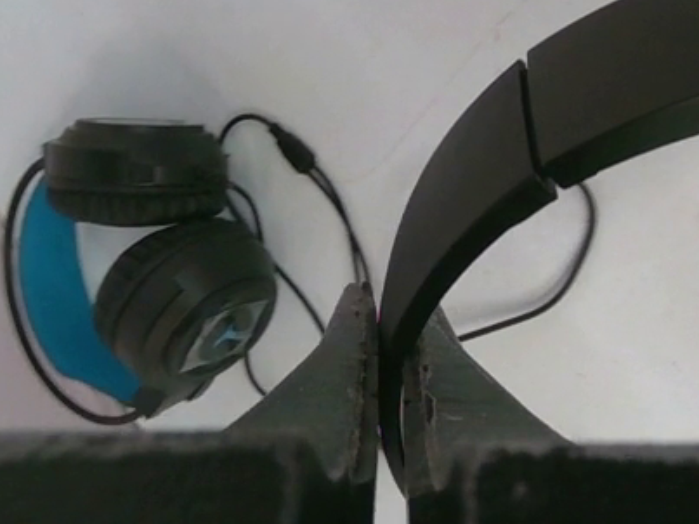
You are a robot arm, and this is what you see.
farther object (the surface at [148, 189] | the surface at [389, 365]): The surface at [148, 189]
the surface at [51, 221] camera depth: 20.6 inches
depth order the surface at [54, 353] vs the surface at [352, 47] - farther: The surface at [54, 353]
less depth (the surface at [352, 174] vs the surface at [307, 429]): The surface at [307, 429]
